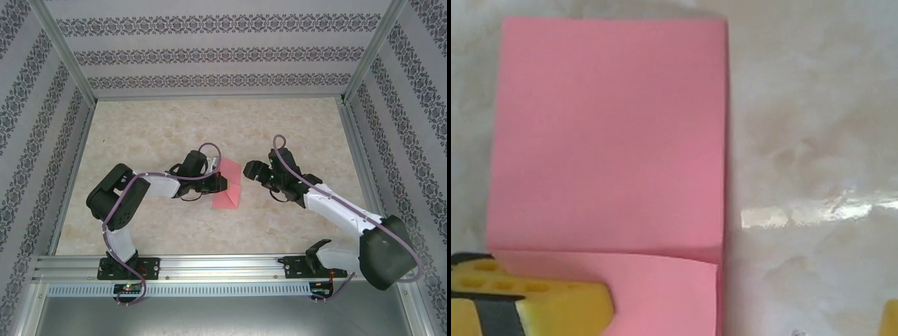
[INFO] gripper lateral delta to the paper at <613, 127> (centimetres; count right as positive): -2.7
